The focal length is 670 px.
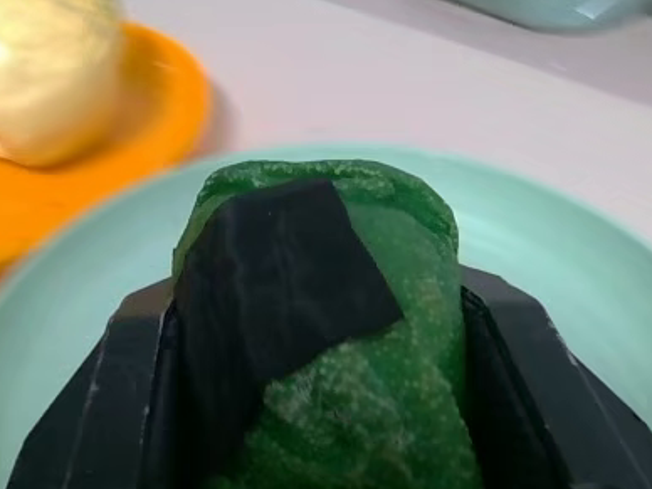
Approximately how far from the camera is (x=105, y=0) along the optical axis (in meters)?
0.248

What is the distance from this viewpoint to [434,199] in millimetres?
87

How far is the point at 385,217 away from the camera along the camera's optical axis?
0.259 ft

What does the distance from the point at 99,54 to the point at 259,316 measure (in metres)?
0.210

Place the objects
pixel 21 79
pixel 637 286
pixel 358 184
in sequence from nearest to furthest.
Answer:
pixel 358 184 → pixel 637 286 → pixel 21 79

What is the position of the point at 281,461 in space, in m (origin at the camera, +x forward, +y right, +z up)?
(0.060, -0.004, -0.020)

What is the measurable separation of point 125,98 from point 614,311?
8.16 inches

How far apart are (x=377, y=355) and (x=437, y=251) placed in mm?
20

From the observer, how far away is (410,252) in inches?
2.95

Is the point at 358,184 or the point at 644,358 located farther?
the point at 644,358

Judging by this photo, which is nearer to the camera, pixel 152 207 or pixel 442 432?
pixel 442 432

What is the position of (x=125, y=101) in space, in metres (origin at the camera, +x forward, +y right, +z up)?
(0.282, -0.087, 0.063)

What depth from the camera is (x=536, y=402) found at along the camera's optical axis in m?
0.064

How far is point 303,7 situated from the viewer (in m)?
0.382

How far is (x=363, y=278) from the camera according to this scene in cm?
6.8

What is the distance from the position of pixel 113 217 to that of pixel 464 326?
152mm

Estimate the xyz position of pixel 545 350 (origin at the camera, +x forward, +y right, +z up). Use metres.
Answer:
(0.071, 0.022, -0.011)

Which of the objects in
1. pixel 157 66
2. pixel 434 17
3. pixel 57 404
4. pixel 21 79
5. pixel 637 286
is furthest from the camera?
pixel 434 17

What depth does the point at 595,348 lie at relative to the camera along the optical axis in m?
0.184

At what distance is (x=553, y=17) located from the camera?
1.216 ft

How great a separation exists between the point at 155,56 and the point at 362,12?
5.22 inches

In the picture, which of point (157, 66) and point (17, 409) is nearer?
point (17, 409)

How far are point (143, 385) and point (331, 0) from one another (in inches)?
14.20
